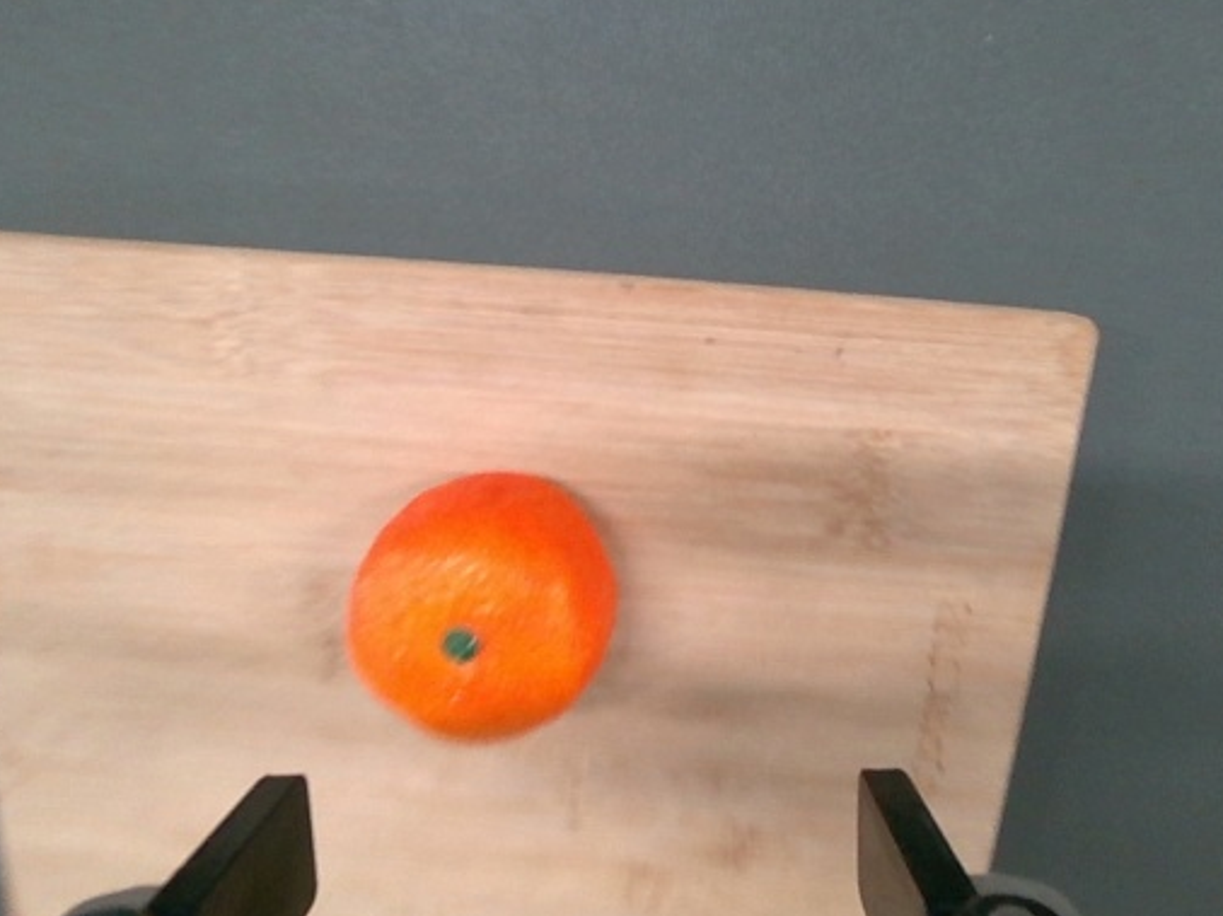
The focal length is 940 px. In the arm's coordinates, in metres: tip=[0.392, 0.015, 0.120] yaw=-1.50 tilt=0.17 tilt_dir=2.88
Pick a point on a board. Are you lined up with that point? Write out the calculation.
Board: at (835, 518)
Where the gripper would land: (634, 592)
Error right in the picture ≈ 0.058 m
Error up in the picture ≈ 0.023 m
Picture right, in the arm's axes = (cos(yaw), sin(yaw)) = (cos(-1.50), sin(-1.50)) = (0.071, -0.997)
Picture up, in the arm's axes = (-sin(yaw), cos(yaw)) = (0.997, 0.071)
Move = error right × picture right + error up × picture up = 0.058 × (0.071, -0.997) + 0.023 × (0.997, 0.071) = (0.027, -0.056) m
Target = tip + move = (0.392, 0.015) + (0.027, -0.056) = (0.419, -0.041) m
Distance to move = √(0.027² + (-0.056)²) = 0.062 m
Lined up (within 0.02 m)? 0.062 ≥ 0.02, so no
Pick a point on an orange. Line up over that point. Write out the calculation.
Orange: at (482, 605)
Where the gripper would land: (634, 592)
Error right in the picture ≈ -0.033 m
Error up in the picture ≈ 0.017 m
Picture right, in the arm's axes = (cos(yaw), sin(yaw)) = (cos(-1.50), sin(-1.50)) = (0.071, -0.997)
Picture up, in the arm's axes = (-sin(yaw), cos(yaw)) = (0.997, 0.071)
Move = error right × picture right + error up × picture up = -0.033 × (0.071, -0.997) + 0.017 × (0.997, 0.071) = (0.015, 0.034) m
Target = tip + move = (0.392, 0.015) + (0.015, 0.034) = (0.407, 0.049) m
Distance to move = √(0.015² + 0.034²) = 0.037 m
Lined up before moving (within 0.02 m)? 0.037 ≥ 0.02, so no
